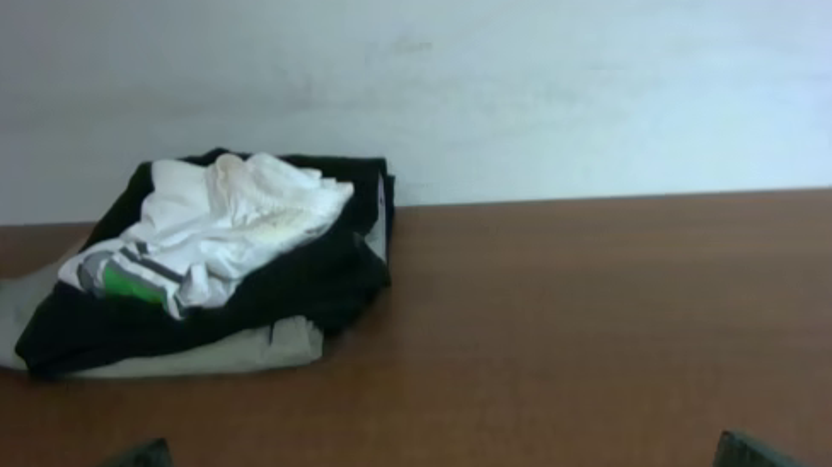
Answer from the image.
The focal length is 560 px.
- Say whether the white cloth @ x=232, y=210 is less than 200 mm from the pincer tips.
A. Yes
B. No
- B
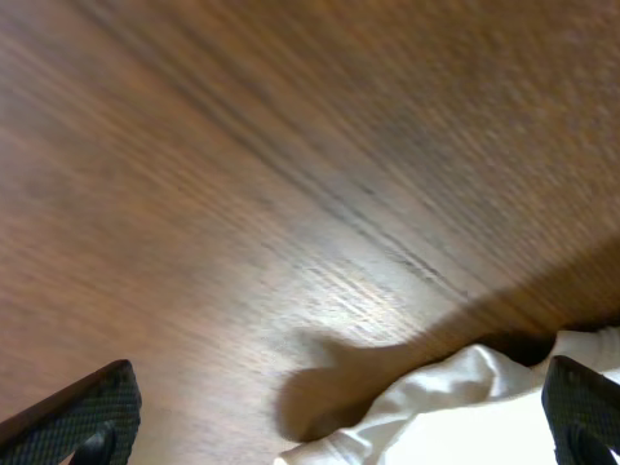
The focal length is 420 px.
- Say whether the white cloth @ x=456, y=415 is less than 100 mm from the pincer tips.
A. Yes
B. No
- A
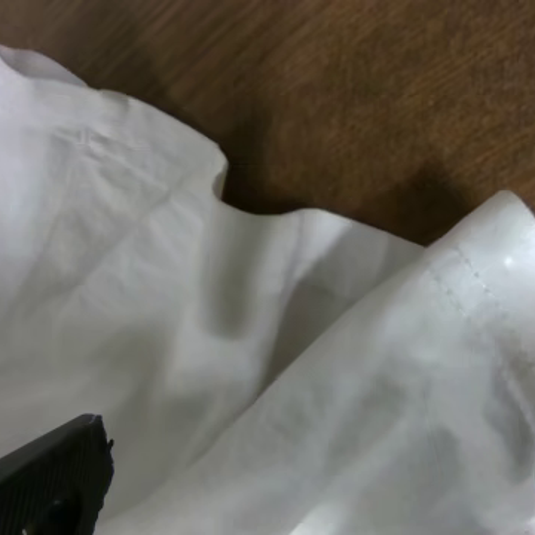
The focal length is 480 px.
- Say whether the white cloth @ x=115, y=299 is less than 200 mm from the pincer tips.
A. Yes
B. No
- A
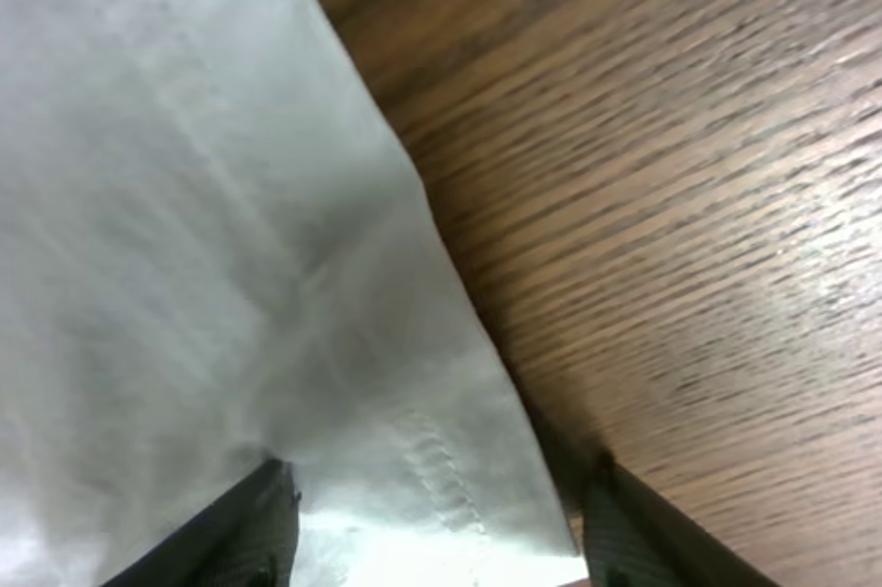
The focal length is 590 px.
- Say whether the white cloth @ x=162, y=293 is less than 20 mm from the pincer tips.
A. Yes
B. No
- B
